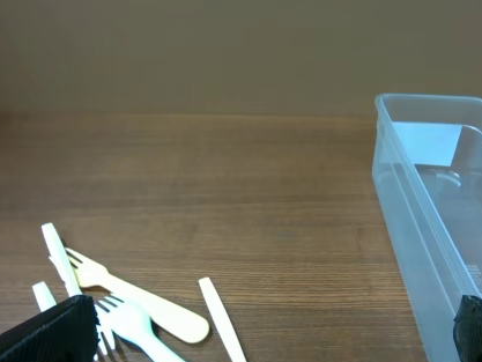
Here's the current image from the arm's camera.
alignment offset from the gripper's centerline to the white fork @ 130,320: 105 millimeters to the left, then 135 millimeters down
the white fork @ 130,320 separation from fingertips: 211 millimeters
